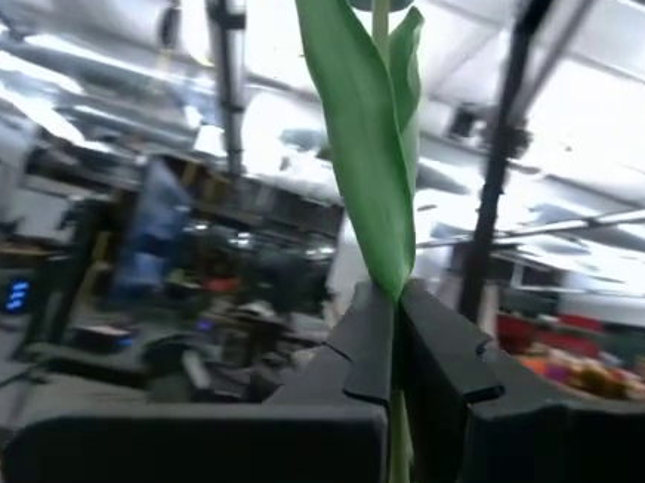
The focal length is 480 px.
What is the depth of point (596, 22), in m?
2.750
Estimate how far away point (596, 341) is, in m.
5.303
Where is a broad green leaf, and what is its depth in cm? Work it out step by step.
Position in the image: (342, 58)
Edge pixels: (329, 133), (395, 116)
Size in the image = sqrt((395 - 329)**2 + (133 - 116)**2) = 68 px
True size ~ 1.5 cm
Depth = focal length * true size / size in the image = 480 * 1.5 / 68 = 10.6 cm
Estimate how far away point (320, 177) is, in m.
5.233
